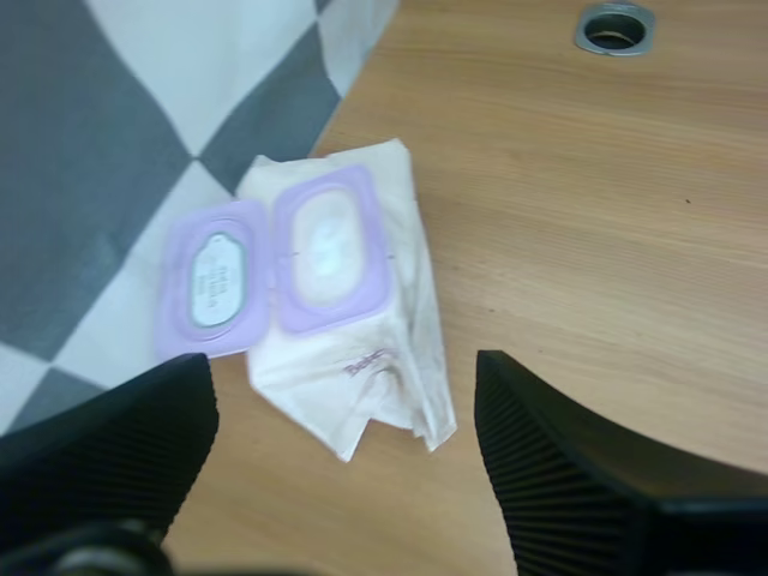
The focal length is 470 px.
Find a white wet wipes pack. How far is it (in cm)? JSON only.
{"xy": [351, 354], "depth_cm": 25.3}
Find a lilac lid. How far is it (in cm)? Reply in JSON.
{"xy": [214, 300], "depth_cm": 24.8}
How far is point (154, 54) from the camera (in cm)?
26.9
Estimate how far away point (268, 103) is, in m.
0.38
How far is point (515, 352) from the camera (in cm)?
29.7
